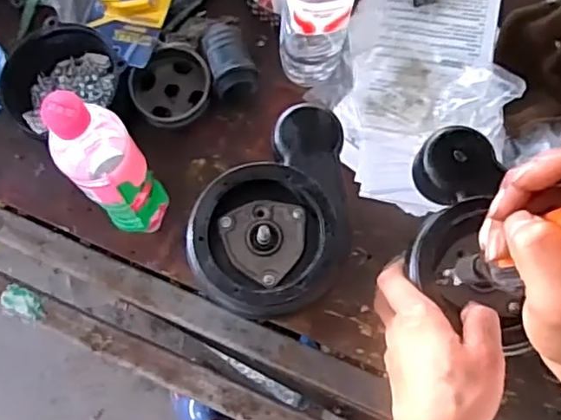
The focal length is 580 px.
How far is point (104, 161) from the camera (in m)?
0.489
